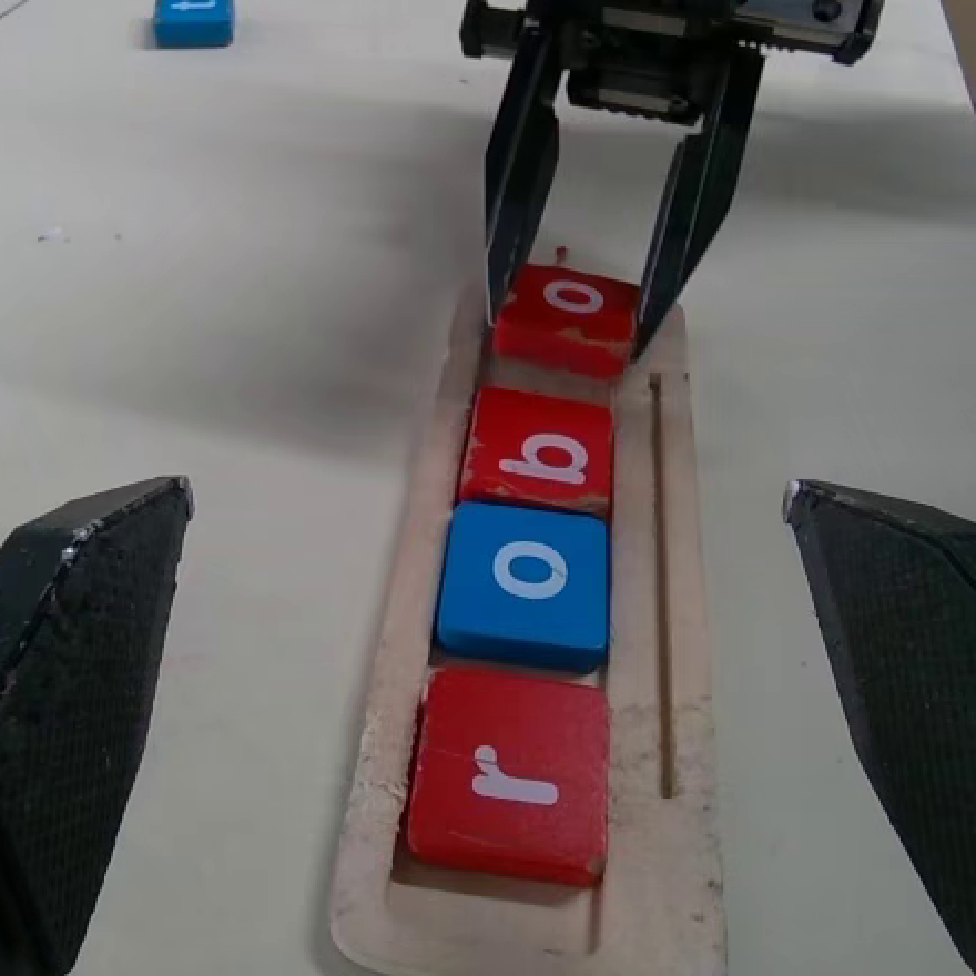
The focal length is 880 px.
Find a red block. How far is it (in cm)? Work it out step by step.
Position in the image: (511, 755)
Opposite edges: (501, 872), (529, 679)
Apparent size = sqrt((529 - 501)**2 + (872 - 679)**2) = 195 px
Real size ~ 3.1 cm
Distance from the camera = focal length * real size / apparent size = 880 * 3.1 / 195 = 14.0 cm
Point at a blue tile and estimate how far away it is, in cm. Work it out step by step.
Position in the image: (526, 571)
Opposite edges: (444, 576), (607, 597)
Apparent size = sqrt((607 - 444)**2 + (597 - 576)**2) = 164 px
Real size ~ 3.1 cm
Distance from the camera = focal length * real size / apparent size = 880 * 3.1 / 164 = 16.6 cm
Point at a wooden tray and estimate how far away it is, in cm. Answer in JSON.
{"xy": [407, 915], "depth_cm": 13.1}
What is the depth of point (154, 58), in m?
0.340
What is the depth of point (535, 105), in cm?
20.9
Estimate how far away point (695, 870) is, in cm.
13.2
